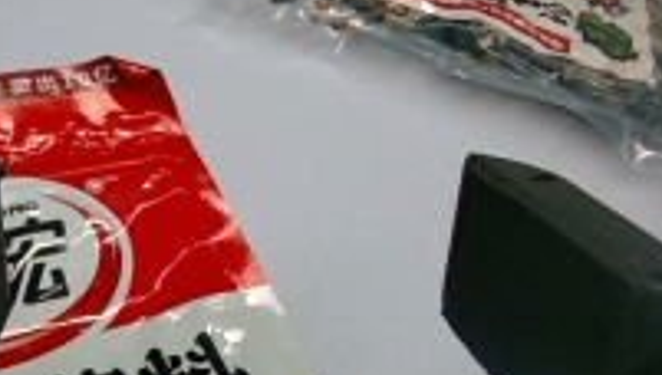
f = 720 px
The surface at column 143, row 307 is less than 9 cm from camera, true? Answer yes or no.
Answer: No.
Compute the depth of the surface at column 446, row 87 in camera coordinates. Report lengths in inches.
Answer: 12.4 in.
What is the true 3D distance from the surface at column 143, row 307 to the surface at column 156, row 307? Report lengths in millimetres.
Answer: 4 mm.
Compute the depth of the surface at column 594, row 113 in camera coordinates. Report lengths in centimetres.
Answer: 29.8 cm.
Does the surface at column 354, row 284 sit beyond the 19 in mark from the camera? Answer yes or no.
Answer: No.
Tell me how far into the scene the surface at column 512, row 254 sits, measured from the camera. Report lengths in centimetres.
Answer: 10.0 cm.
